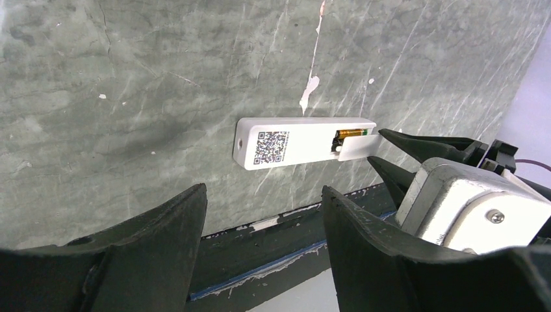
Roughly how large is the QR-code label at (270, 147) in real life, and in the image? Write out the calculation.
Real size ≈ 2.4 cm
Edge pixels: (268, 163), (273, 132)
Size in the image = sqrt((273 - 268)^2 + (163 - 132)^2) = 31 px
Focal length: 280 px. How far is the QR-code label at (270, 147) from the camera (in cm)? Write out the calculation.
Depth = focal length * real size / size in the image = 280 * 2.4 / 31 = 21.7 cm
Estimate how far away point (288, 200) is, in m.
0.280
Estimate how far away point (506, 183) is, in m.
0.121
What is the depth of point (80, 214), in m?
0.169
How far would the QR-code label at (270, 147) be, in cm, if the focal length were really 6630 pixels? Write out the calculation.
Depth = focal length * real size / size in the image = 6630 * 2.4 / 31 = 513.3 cm
